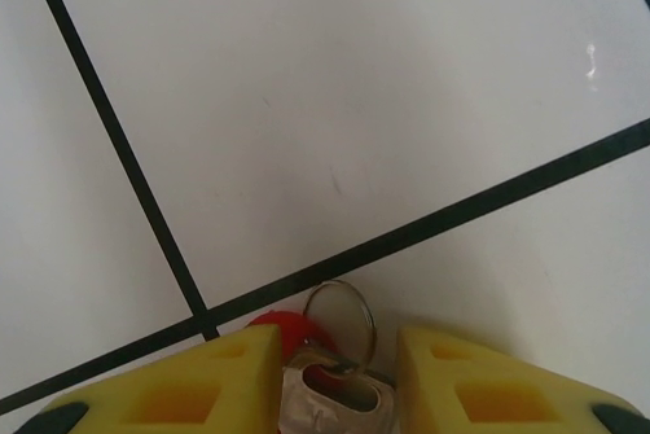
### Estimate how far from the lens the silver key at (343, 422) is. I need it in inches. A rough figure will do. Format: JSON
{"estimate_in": 4}

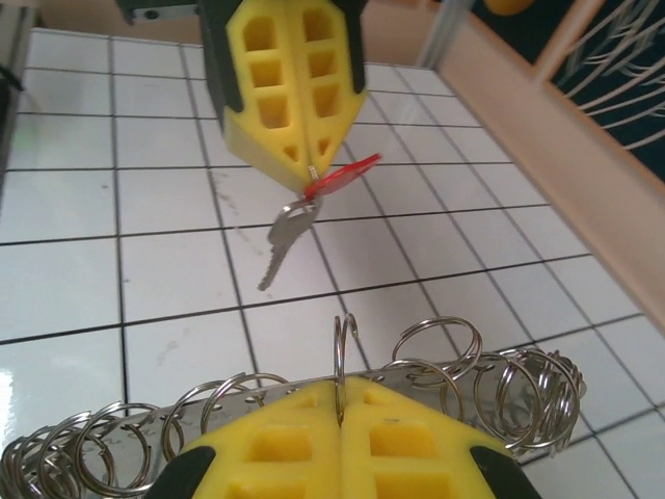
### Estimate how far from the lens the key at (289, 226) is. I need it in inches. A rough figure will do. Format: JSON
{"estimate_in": 6}

